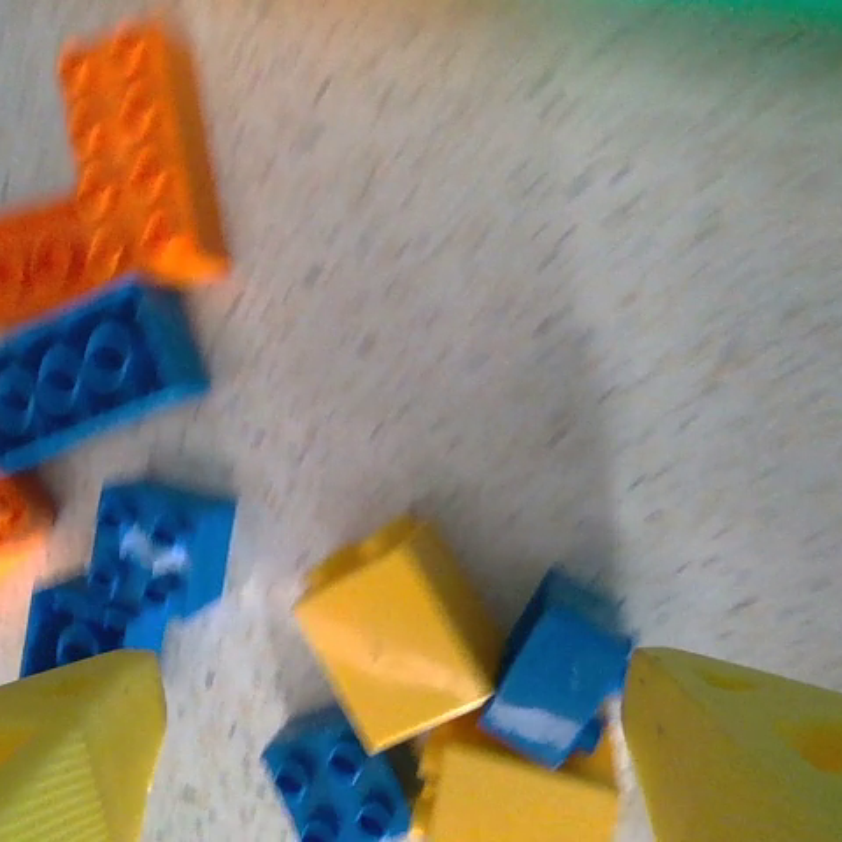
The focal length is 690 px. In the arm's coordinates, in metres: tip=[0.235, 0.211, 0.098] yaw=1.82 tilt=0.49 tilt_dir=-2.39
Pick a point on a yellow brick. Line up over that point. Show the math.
Yellow brick: pixel (397, 632)
Where the gripper would land: (474, 549)
Offset right in the image ≈ -0.014 m
Offset up in the image ≈ -0.013 m
Image right, in the arm's axes = (cos(yaw), sin(yaw)) = (cos(1.82), sin(1.82)) = (-0.247, 0.969)
Image up, in the arm's axes = (-sin(yaw), cos(yaw)) = (-0.969, -0.247)
Move = offset right × image right + offset up × image up = -0.014 × (-0.247, 0.969) + (-0.013) × (-0.969, -0.247) = (0.016, -0.010) m
Goal = tip + move = (0.235, 0.211) + (0.016, -0.010) = (0.251, 0.201) m
Distance to move = √(0.016² + (-0.010)²) = 0.019 m
Lined up before moving (within 0.02 m)? 0.019 < 0.02, so yes
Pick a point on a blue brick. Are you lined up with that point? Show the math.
Blue brick: pixel (563, 667)
Where the gripper would land: (474, 549)
Offset right in the image ≈ 0.022 m
Offset up in the image ≈ -0.018 m
Image right, in the arm's axes = (cos(yaw), sin(yaw)) = (cos(1.82), sin(1.82)) = (-0.247, 0.969)
Image up, in the arm's axes = (-sin(yaw), cos(yaw)) = (-0.969, -0.247)
Move = offset right × image right + offset up × image up = 0.022 × (-0.247, 0.969) + (-0.018) × (-0.969, -0.247) = (0.012, 0.026) m
Goal = tip + move = (0.235, 0.211) + (0.012, 0.026) = (0.247, 0.237) m
Distance to move = √(0.012² + 0.026²) = 0.029 m
Lined up (within 0.02 m)? 0.029 ≥ 0.02, so no
